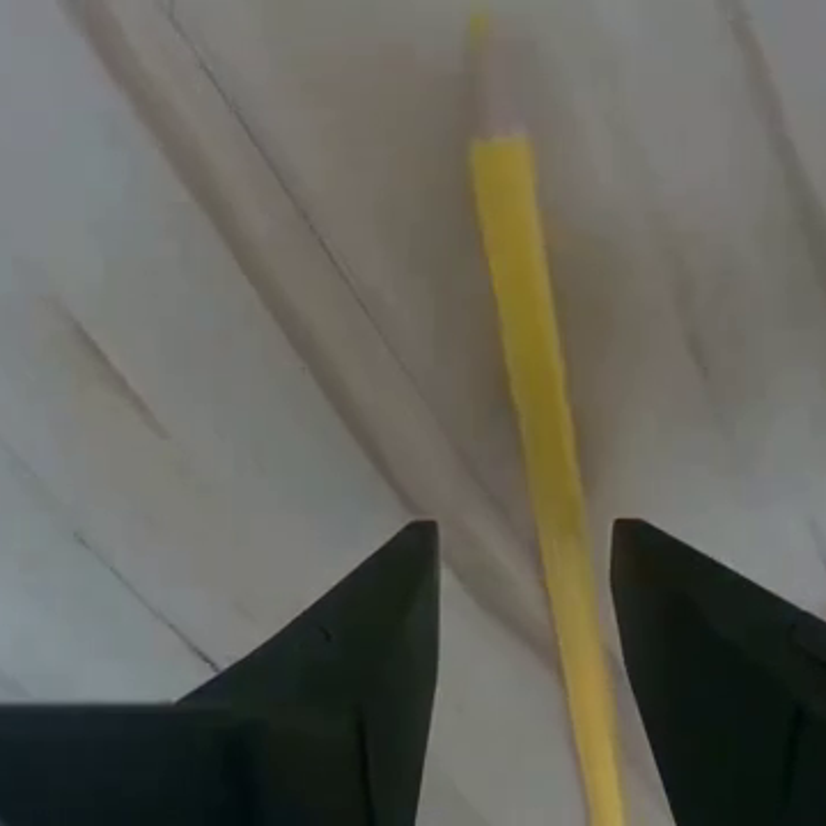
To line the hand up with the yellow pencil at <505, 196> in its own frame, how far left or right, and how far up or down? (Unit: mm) left: 3 mm and up: 49 mm
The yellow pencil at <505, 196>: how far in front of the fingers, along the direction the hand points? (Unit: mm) around 9 mm
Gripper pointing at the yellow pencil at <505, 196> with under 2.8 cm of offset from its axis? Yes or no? no
